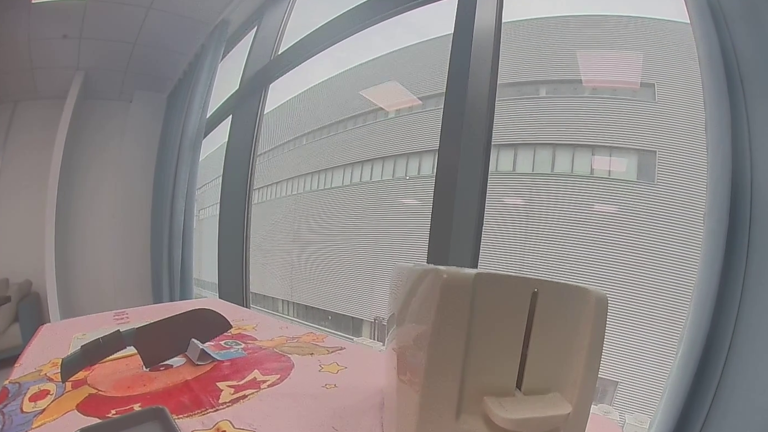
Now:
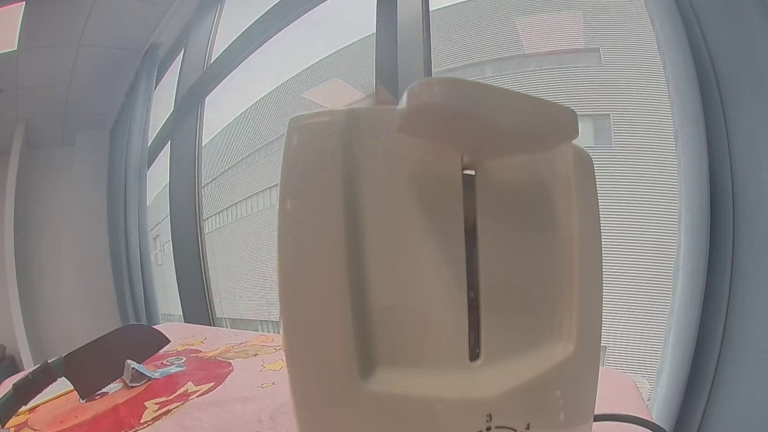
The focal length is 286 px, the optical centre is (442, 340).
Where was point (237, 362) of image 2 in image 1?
[296, 359]
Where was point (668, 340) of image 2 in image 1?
[663, 398]
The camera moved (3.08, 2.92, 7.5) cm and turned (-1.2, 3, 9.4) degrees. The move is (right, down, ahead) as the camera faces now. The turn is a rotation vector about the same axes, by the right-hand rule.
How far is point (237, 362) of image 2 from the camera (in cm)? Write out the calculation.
In image 1: (296, 359)
Lens distortion: too large to triangulate
Depth ≈ 33.8 cm
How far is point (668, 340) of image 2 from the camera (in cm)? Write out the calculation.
In image 1: (663, 398)
Lens distortion: too large to triangulate
Depth ≈ 38.1 cm
